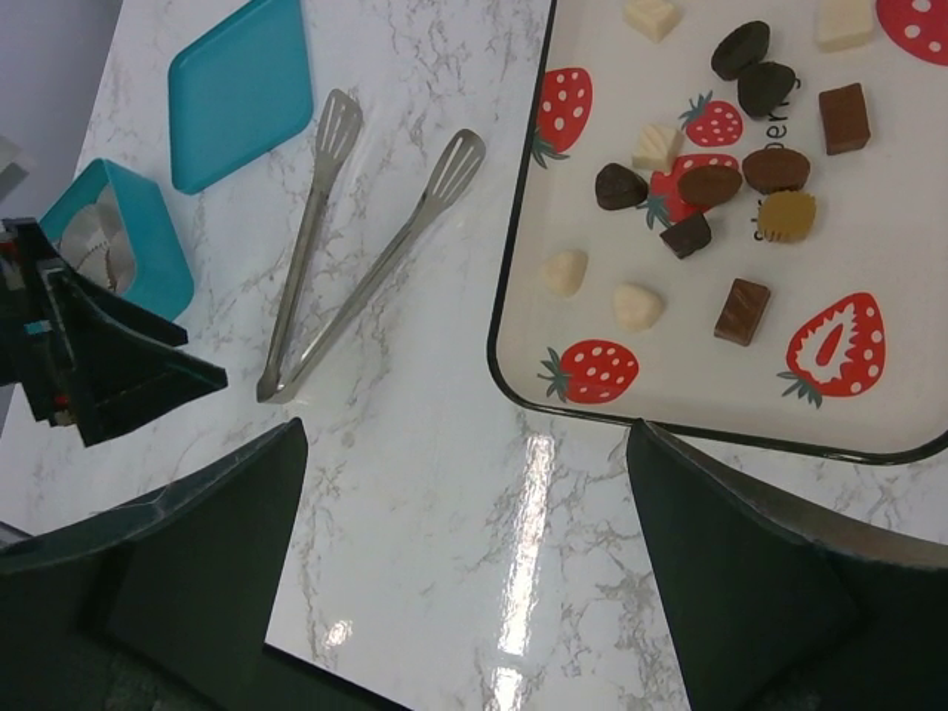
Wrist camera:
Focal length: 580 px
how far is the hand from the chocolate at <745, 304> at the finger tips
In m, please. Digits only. 0.244
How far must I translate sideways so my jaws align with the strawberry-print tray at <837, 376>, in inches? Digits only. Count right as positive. 8.0
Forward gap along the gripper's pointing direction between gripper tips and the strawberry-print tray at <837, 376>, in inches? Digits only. 4.4
